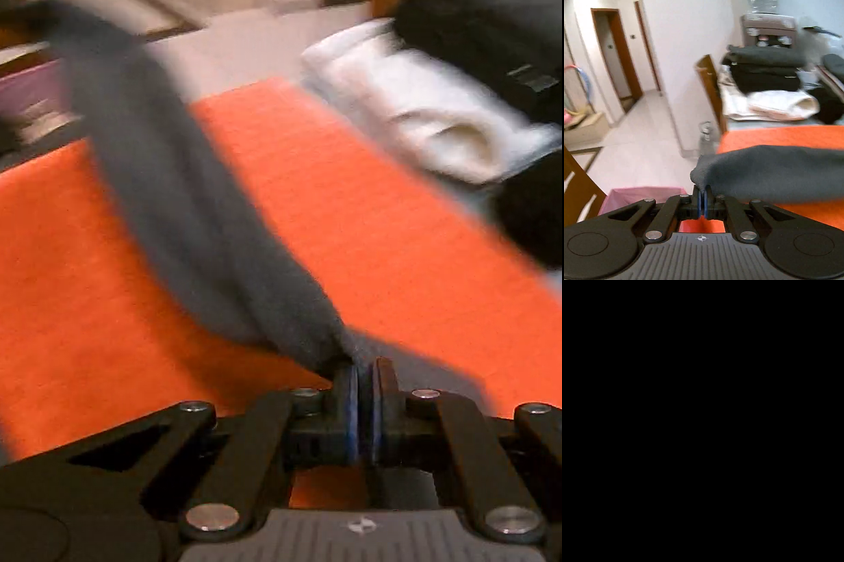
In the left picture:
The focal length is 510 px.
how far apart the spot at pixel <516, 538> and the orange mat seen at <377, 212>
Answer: 15.6in
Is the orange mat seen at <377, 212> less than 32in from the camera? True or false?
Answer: True
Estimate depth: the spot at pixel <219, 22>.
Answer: 95.0in
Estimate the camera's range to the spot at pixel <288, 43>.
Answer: 92.6in
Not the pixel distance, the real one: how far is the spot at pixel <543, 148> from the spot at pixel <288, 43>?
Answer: 85.8in
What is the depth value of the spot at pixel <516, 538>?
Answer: 2.0in
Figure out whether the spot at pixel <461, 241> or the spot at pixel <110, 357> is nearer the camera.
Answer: The spot at pixel <110, 357>
